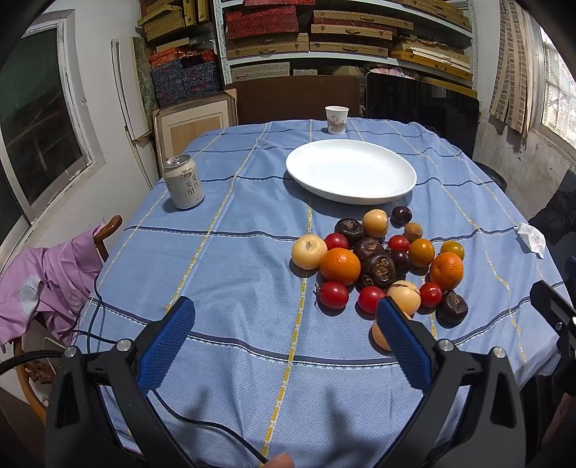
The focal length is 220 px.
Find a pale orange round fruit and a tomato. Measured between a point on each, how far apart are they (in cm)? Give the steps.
Pale orange round fruit: at (338, 264), depth ≈ 22.7 cm
Tomato: at (370, 295), depth ≈ 21.1 cm
Offset across the image ≈ 4.5 cm
Depth offset = 22.7 − 21.1 = 1.6 cm
Total distance = √(offset across the image² + depth offset²) = √(4.5² + 1.6²) = 4.8 cm
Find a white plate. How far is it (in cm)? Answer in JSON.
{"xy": [345, 171], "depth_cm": 43.2}
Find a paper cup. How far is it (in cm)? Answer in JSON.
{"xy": [337, 114], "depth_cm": 57.3}
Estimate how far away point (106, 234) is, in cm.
52.1
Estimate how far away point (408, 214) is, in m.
0.304
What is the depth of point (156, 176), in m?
1.518
